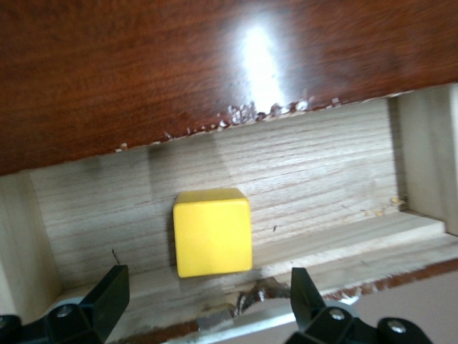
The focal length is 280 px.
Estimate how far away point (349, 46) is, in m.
0.14
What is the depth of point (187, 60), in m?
0.13
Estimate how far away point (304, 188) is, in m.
0.24
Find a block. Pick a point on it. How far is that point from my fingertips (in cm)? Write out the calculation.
Where the fingertips would meet: pixel (212, 274), depth: about 16.4 cm
Block: pixel (212, 231), depth: about 18.1 cm
Ahead = object depth - fingertip depth = 18.1 - 16.4 = 1.7 cm
Right of the fingertips: about -0.1 cm
Down from the fingertips: about -2.2 cm
Total distance = sqrt(ahead^2 + right^2 + down^2) = sqrt(1.7^2 + (-0.1)^2 + (-2.2)^2) = 2.8 cm
